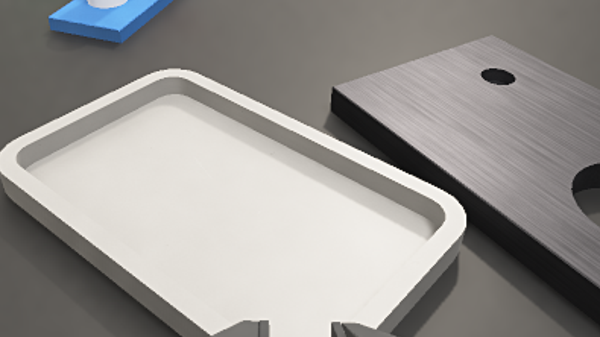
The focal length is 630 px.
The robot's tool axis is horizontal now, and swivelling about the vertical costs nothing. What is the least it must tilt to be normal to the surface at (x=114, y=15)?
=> ~90°
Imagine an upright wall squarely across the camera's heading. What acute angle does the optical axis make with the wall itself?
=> ~52°
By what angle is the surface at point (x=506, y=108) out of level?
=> ~0°
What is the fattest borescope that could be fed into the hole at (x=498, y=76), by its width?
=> ~1.7 centimetres
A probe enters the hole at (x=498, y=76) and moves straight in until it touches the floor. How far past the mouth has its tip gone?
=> ~0.7 centimetres
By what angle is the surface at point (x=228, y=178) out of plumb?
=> ~90°
